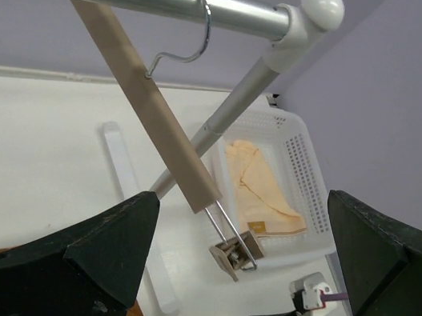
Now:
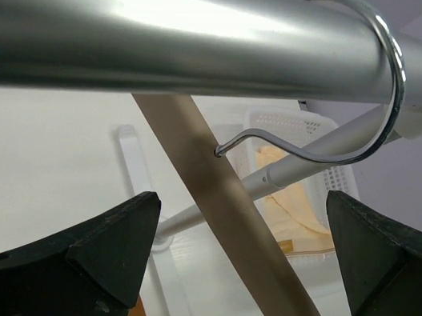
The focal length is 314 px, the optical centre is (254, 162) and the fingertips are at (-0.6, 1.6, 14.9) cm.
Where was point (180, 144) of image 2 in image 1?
[126, 76]
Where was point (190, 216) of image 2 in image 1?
[163, 181]
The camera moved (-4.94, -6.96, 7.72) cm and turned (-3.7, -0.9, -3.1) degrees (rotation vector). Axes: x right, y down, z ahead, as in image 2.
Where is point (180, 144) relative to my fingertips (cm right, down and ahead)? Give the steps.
Same point in image 1: (126, 76)
Lens distortion: small
Corrected for the turn = (126, 76) rotated by (3.7, 0.9, 3.1) degrees = (135, 48)
Disparity in y = 48 - 144 = -96 px
Pixels from centre = 48 - 162 = -114 px
Depth = (focal length × move down - pixels from centre × move ahead) / disparity = (314 × (-6.96) - (-114) × 7.72) / (-96) = (-2185.44 - (-880.08)) / (-96) = -1305.36 / (-96) = 13.6 cm
Right of the camera = (x - centre x) × depth / focal length = (180 - 254) × 13.6 / 314 = -3.2 cm
Down from the camera = (y - centre y) × depth / focal length = (144 - 162) × 13.6 / 314 = -0.8 cm
Offset = (right, down, depth) - fingertips = (-3.2, -0.8, 13.6) - (-0.6, 1.6, 14.9) = (-2.6, -2.4, -1.3) cm
Between the fingers? no
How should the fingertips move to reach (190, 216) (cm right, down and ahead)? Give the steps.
Same point in image 1: (163, 181)
Lens distortion: small
Corrected for the turn = (163, 181) rotated by (3.7, 0.9, 3.1) degrees = (168, 156)
Disparity in y = 156 - 216 = -60 px
Pixels from centre = 156 - 162 = -6 px
Depth = (focal length × move down - pixels from centre × move ahead) / disparity = (314 × (-6.96) - (-6) × 7.72) / (-60) = (-2185.44 - (-46.32)) / (-60) = -2139.12 / (-60) = 35.7 cm
Right of the camera = (x - centre x) × depth / focal length = (190 - 254) × 35.7 / 314 = -7.3 cm
Down from the camera = (y - centre y) × depth / focal length = (216 - 162) × 35.7 / 314 = 6.1 cm
Offset = (right, down, depth) - fingertips = (-7.3, 6.1, 35.7) - (-0.6, 1.6, 14.9) = (-6.7, 4.5, 20.8) cm
Between the fingers? no
